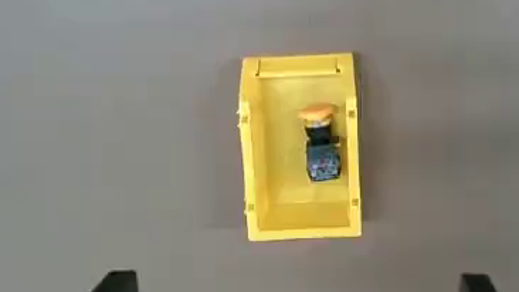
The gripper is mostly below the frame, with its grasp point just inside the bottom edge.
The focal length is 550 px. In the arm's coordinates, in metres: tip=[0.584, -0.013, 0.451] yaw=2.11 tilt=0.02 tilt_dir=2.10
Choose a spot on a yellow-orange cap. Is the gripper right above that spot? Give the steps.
Yellow-orange cap: pixel (316, 112)
Going straight down, the gripper lands at: (320, 98)
Gap right in the image ≈ -0.004 m
Gap up in the image ≈ -0.013 m
Image right, in the arm's axes = (cos(yaw), sin(yaw)) = (cos(2.11), sin(2.11)) = (-0.513, 0.858)
Image up, in the arm's axes = (-sin(yaw), cos(yaw)) = (-0.858, -0.513)
Move = gap right × image right + gap up × image up = -0.004 × (-0.513, 0.858) + (-0.013) × (-0.858, -0.513) = (0.013, 0.003) m
Goal = tip + move = (0.584, -0.013) + (0.013, 0.003) = (0.597, -0.010) m
Distance to move = √(0.013² + 0.003²) = 0.013 m
Lined up (within 0.02 m)? 0.013 < 0.02, so yes
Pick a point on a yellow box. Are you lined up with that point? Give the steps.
Yellow box: pixel (253, 160)
Going straight down, the gripper lands at: (320, 98)
Gap right in the image ≈ -0.066 m
Gap up in the image ≈ -0.055 m
Image right, in the arm's axes = (cos(yaw), sin(yaw)) = (cos(2.11), sin(2.11)) = (-0.513, 0.858)
Image up, in the arm's axes = (-sin(yaw), cos(yaw)) = (-0.858, -0.513)
Move = gap right × image right + gap up × image up = -0.066 × (-0.513, 0.858) + (-0.055) × (-0.858, -0.513) = (0.081, -0.028) m
Goal = tip + move = (0.584, -0.013) + (0.081, -0.028) = (0.665, -0.041) m
Distance to move = √(0.081² + (-0.028)²) = 0.086 m
Lined up (within 0.02 m)? 0.086 ≥ 0.02, so no
